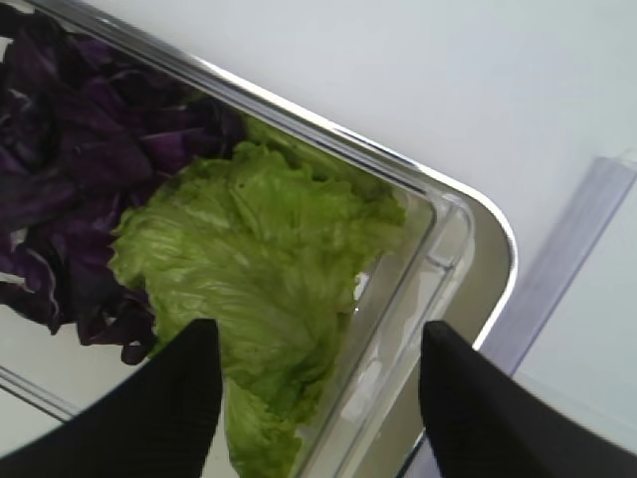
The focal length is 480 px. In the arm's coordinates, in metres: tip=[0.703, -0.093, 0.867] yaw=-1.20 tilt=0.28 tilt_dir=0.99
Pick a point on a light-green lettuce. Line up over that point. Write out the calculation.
Light-green lettuce: pixel (260, 270)
Going straight down, the gripper lands at: (342, 272)
Gap right in the picture ≈ -0.029 m
Gap up in the picture ≈ 0.000 m
Picture right, in the arm's axes = (cos(yaw), sin(yaw)) = (cos(-1.20), sin(-1.20)) = (0.362, -0.932)
Picture up, in the arm's axes = (-sin(yaw), cos(yaw)) = (0.932, 0.362)
Move = gap right × picture right + gap up × picture up = -0.029 × (0.362, -0.932) + 0.000 × (0.932, 0.362) = (-0.010, 0.027) m
New position = tip + move = (0.703, -0.093) + (-0.010, 0.027) = (0.693, -0.066) m
Length of the move = √((-0.010)² + 0.027²) = 0.029 m
Lined up already (within 0.02 m)? 0.029 ≥ 0.02, so no
